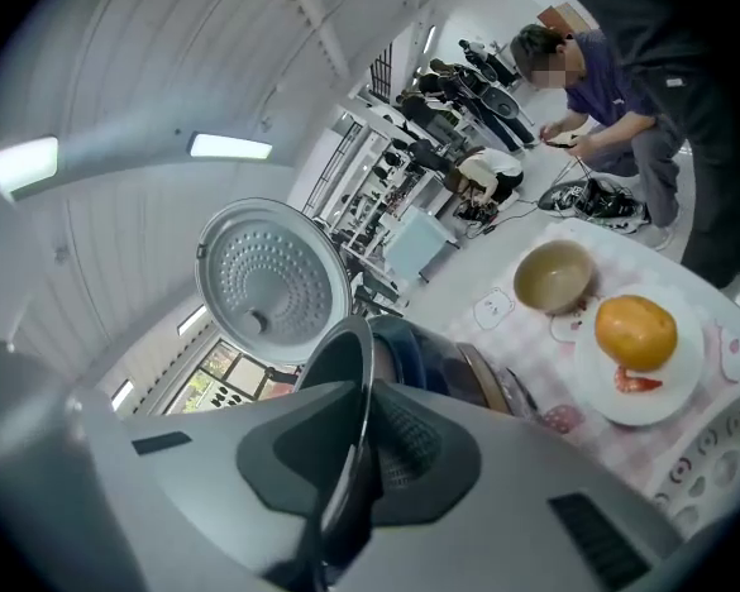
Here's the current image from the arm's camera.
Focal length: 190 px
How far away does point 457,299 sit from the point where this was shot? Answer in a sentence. Point 457,299 appears at a camera distance of 1.7 m.
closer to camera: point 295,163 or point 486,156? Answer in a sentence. From the camera's viewpoint, the closer of point 295,163 and point 486,156 is point 486,156.
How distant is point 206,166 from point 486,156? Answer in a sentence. As the crow flies, point 486,156 to point 206,166 is 2.8 m.
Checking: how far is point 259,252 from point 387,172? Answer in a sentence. Measured point to point, point 259,252 and point 387,172 are 3.1 m apart.
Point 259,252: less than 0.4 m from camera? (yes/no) yes
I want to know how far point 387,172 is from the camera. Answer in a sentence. The camera sees point 387,172 at a depth of 2.6 m.
